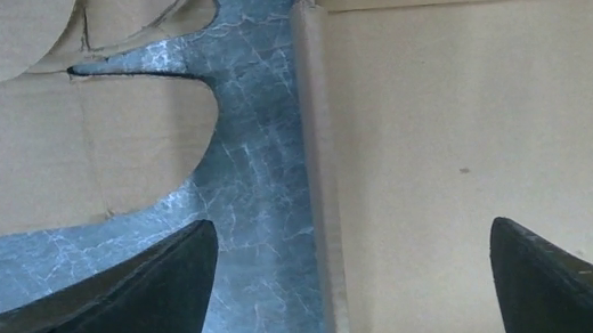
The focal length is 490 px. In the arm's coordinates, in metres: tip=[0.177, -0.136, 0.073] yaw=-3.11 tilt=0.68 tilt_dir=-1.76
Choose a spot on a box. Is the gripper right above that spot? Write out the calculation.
Box: at (566, 46)
Spot straight below the gripper: (325, 181)
Gap right in the image ≈ 0.108 m
Gap up in the image ≈ 0.057 m
Image right, in the arm's axes = (cos(yaw), sin(yaw)) = (cos(-3.11), sin(-3.11)) = (-1.000, -0.032)
Image up, in the arm's axes = (-sin(yaw), cos(yaw)) = (0.032, -1.000)
Move = gap right · image right + gap up · image up = 0.108 · (-1.000, -0.032) + 0.057 · (0.032, -1.000) = (-0.106, -0.060) m
New position = tip + move = (0.177, -0.136) + (-0.106, -0.060) = (0.071, -0.196) m
Length of the move = √((-0.106)² + (-0.060)²) = 0.122 m
Lined up (within 0.02 m)? 0.122 ≥ 0.02, so no
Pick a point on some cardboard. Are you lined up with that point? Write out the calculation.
Cardboard: at (46, 152)
Spot straight below the gripper: (325, 181)
Gap right in the image ≈ -0.107 m
Gap up in the image ≈ 0.017 m
Image right, in the arm's axes = (cos(yaw), sin(yaw)) = (cos(-3.11), sin(-3.11)) = (-1.000, -0.032)
Image up, in the arm's axes = (-sin(yaw), cos(yaw)) = (0.032, -1.000)
Move = gap right · image right + gap up · image up = -0.107 · (-1.000, -0.032) + 0.017 · (0.032, -1.000) = (0.108, -0.014) m
New position = tip + move = (0.177, -0.136) + (0.108, -0.014) = (0.285, -0.150) m
Length of the move = √(0.108² + (-0.014)²) = 0.109 m
Lined up (within 0.02 m)? 0.109 ≥ 0.02, so no
